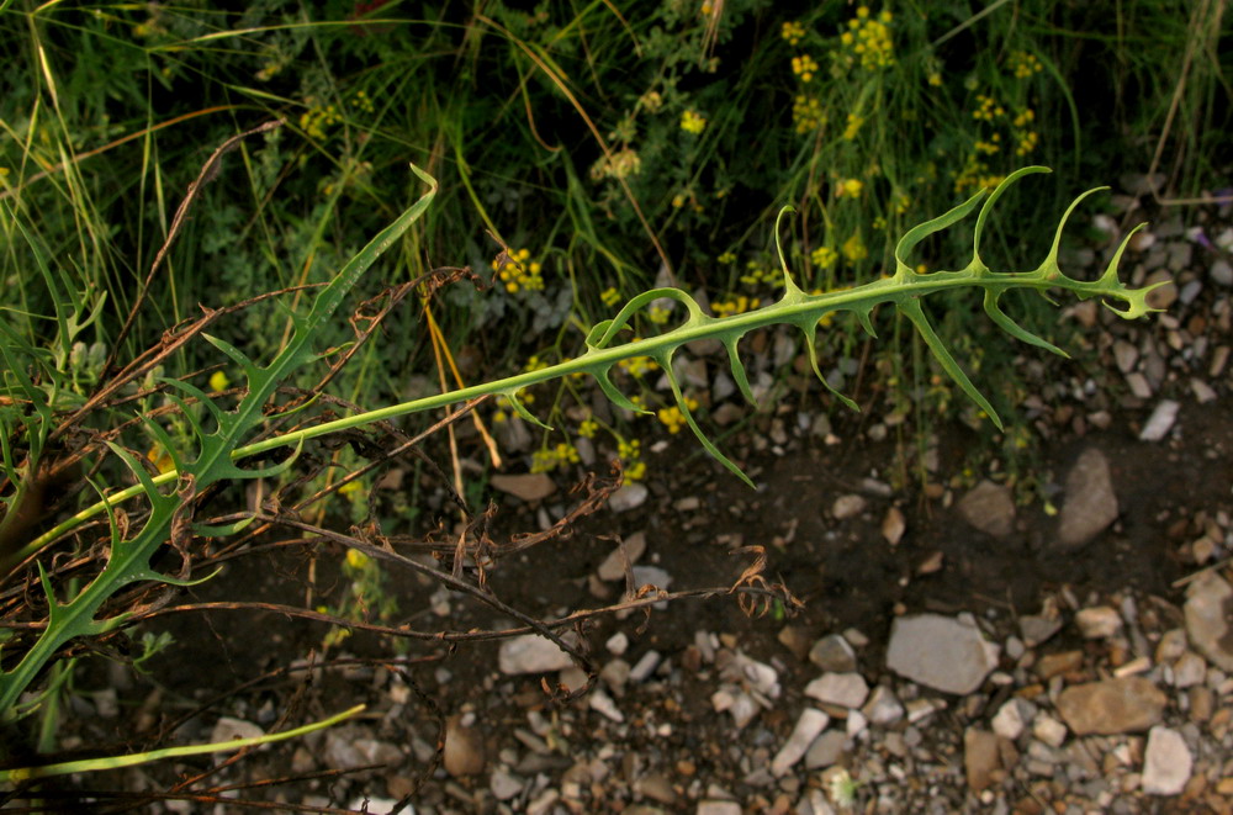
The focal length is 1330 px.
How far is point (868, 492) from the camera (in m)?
0.755
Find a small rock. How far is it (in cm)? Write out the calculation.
Location: (1111, 707)
Opposite edges: (1058, 710), (1167, 700)
Size in pixels = √((1167 - 1058)² + (710 - 700)²) = 109 px
Physical size ≈ 6.0 cm
Depth = focal length · physical size / size in pixels = 1330 · 6.0 / 109 = 73.2 cm
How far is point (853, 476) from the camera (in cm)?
75.7
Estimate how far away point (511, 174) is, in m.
0.731
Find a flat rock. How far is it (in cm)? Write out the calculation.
Location: (941, 652)
Opposite edges: (890, 640), (996, 666)
Size in pixels = √((996 - 890)² + (666 - 640)²) = 109 px
Physical size ≈ 6.0 cm
Depth = focal length · physical size / size in pixels = 1330 · 6.0 / 109 = 73.2 cm
